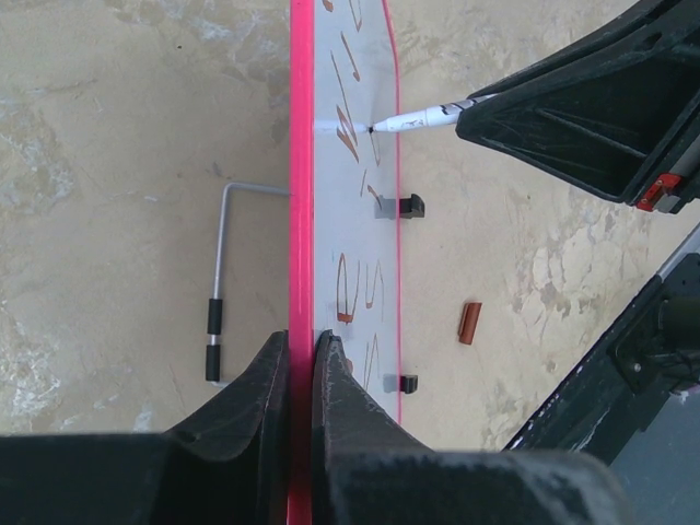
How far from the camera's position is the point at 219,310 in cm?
34.8

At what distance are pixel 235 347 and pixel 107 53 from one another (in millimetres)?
230

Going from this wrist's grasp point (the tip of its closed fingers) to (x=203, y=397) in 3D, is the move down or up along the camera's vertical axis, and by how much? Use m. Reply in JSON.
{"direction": "down", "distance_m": 0.075}

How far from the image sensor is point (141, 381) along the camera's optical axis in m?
0.33

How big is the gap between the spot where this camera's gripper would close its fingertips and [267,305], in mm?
226

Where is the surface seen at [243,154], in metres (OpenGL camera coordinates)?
(-0.083, 0.084, -0.363)

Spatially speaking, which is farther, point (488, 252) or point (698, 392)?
point (698, 392)

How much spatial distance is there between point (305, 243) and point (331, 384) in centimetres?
4.3

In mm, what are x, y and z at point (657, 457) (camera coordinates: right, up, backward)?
(365, -232, -565)

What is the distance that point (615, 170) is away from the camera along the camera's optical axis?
8.23 inches

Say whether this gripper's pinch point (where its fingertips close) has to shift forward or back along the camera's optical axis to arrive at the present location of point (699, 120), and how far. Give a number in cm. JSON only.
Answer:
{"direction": "forward", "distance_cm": 3.3}

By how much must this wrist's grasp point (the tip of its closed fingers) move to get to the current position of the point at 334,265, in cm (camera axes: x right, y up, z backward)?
(0.9, 2.5, -0.9)

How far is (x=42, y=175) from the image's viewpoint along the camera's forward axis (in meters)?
0.30

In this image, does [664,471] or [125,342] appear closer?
[125,342]

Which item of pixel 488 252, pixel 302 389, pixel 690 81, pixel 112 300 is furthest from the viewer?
pixel 488 252

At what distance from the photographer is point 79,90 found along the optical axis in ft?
1.03

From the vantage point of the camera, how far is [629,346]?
1.798 feet

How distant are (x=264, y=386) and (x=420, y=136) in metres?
0.38

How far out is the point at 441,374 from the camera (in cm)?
44.0

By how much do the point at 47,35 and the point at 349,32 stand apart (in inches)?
9.47

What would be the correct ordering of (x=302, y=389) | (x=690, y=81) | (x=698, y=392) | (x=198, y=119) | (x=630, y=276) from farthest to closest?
(x=698, y=392)
(x=630, y=276)
(x=198, y=119)
(x=690, y=81)
(x=302, y=389)

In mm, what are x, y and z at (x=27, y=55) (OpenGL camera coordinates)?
(-214, 138, -302)

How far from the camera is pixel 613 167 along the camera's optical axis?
20.9cm

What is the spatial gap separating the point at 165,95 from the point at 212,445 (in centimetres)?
33.1

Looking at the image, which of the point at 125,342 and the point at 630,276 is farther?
the point at 630,276

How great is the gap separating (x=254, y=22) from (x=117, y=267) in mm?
219

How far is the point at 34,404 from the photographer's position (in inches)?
11.64
